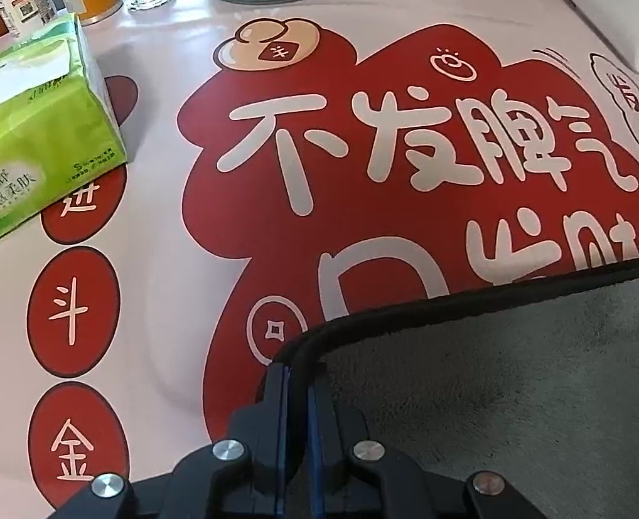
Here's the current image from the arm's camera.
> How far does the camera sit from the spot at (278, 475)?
I'd estimate 7 cm.
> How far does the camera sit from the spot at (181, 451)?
I'd estimate 13 cm.
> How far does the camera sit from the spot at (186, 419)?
I'd estimate 14 cm.
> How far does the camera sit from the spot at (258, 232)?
I'd estimate 18 cm.
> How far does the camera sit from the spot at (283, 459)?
I'd estimate 7 cm.
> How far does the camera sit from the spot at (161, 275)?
I'd estimate 16 cm.
